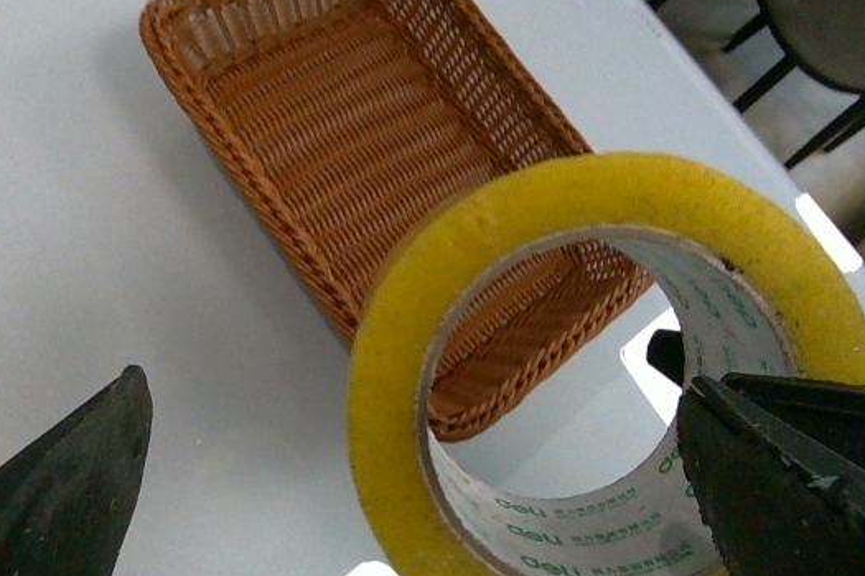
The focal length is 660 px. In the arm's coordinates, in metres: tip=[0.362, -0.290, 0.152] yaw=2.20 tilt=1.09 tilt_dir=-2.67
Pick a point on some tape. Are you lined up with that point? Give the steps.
Tape: at (610, 565)
Where the gripper would land, going straight down: (352, 440)
Error right in the picture ≈ 0.061 m
Error up in the picture ≈ -0.018 m
Picture right, in the arm's axes = (cos(yaw), sin(yaw)) = (cos(2.20), sin(2.20)) = (-0.589, 0.808)
Picture up, in the arm's axes = (-sin(yaw), cos(yaw)) = (-0.808, -0.589)
Move = error right × picture right + error up × picture up = 0.061 × (-0.589, 0.808) + (-0.018) × (-0.808, -0.589) = (-0.021, 0.060) m
Target = tip + move = (0.362, -0.290) + (-0.021, 0.060) = (0.341, -0.230) m
Length of the move = √((-0.021)² + 0.060²) = 0.064 m
Lined up (within 0.02 m)? 0.064 ≥ 0.02, so no
